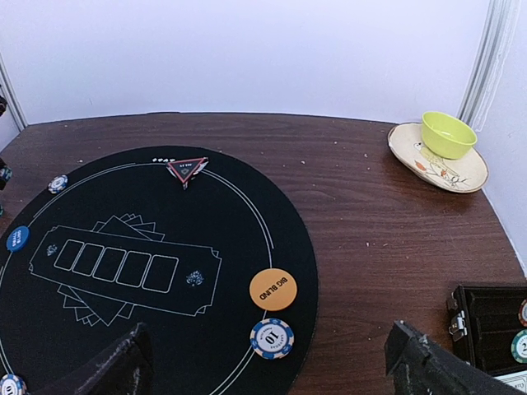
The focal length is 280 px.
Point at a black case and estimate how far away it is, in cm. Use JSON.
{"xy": [486, 324], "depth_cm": 21.1}
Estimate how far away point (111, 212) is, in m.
0.354
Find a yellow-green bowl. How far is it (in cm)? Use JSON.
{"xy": [456, 133], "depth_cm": 44.2}
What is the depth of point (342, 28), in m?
0.436
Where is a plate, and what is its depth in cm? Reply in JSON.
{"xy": [465, 174], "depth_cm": 40.0}
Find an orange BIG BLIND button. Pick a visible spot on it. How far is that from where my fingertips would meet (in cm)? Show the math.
Where the fingertips would meet: pixel (272, 344), depth ≈ 9.2 cm
Orange BIG BLIND button: pixel (273, 290), depth ≈ 27.5 cm
Forward = object depth - fingertip depth = 27.5 - 9.2 = 18.3 cm
Right of the fingertips ≈ 0.5 cm
Down from the fingertips ≈ 4.2 cm
Distance = sqrt(forward^2 + right^2 + down^2) = sqrt(18.3^2 + 0.5^2 + 4.2^2) = 18.8 cm
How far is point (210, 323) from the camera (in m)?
0.251
